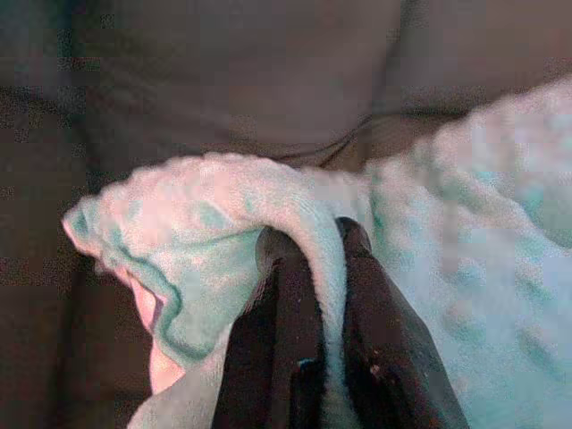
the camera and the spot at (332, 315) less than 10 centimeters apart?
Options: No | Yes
Yes
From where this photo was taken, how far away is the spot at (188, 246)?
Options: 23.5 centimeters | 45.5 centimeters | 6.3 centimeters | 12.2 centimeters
12.2 centimeters
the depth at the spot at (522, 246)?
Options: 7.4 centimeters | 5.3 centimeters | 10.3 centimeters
10.3 centimeters
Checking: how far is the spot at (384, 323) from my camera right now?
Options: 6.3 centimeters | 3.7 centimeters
6.3 centimeters
